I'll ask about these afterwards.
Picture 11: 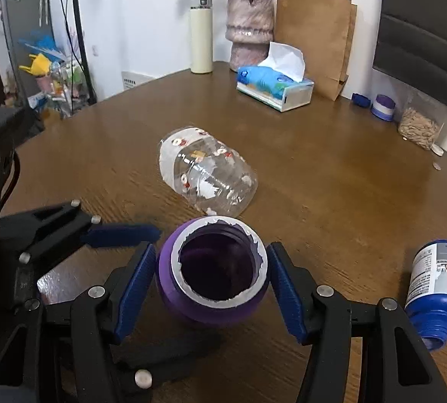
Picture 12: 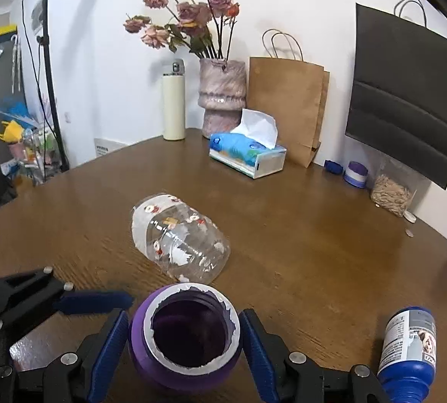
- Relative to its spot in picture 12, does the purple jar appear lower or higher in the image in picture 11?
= higher
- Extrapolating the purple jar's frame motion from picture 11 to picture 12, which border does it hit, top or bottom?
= bottom
